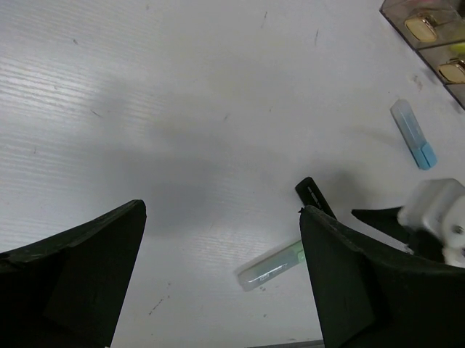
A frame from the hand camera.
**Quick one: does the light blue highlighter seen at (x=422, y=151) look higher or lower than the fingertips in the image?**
higher

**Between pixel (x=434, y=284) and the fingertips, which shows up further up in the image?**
the fingertips

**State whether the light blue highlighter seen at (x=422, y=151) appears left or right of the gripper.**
right

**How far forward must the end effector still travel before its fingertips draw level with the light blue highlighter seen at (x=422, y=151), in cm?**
19.2

